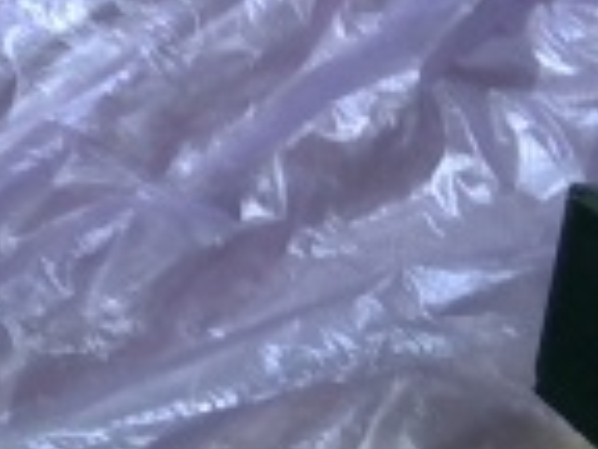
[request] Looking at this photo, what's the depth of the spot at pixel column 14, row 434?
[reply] 91 mm
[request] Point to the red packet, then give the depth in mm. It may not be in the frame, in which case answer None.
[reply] None
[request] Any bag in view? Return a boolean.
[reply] true
